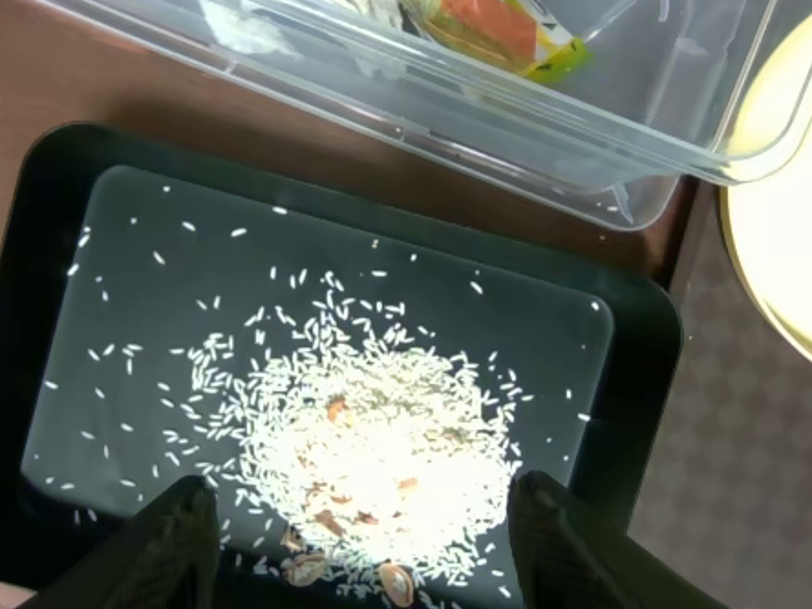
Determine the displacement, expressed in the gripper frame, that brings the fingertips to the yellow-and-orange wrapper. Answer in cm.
5.0 cm to the right, 7.1 cm up and 21.0 cm forward, relative to the hand.
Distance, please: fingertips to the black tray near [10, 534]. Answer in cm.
Roughly 23.8 cm.
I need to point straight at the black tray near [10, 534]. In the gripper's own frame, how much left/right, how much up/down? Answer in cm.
The in-plane displacement from the gripper axis to the black tray near [10, 534] amounts to 15.4 cm to the left and 13.9 cm down.
